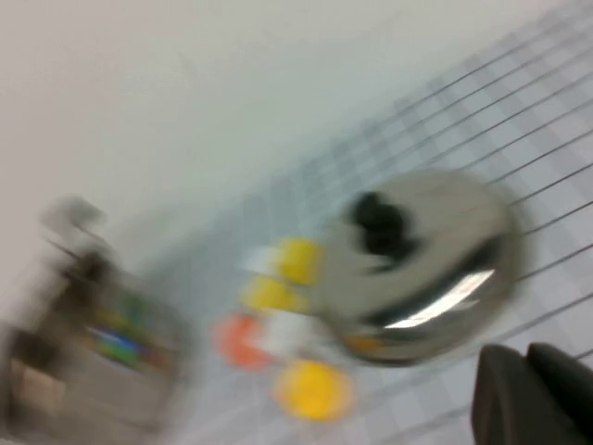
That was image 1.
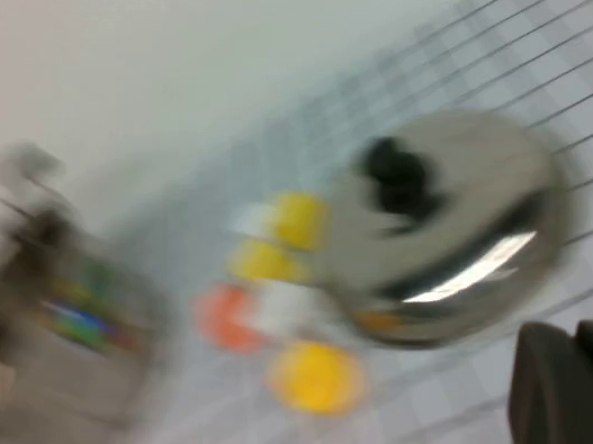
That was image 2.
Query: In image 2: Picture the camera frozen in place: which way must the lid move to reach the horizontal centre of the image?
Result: Left.
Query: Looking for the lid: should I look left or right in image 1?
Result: Right.
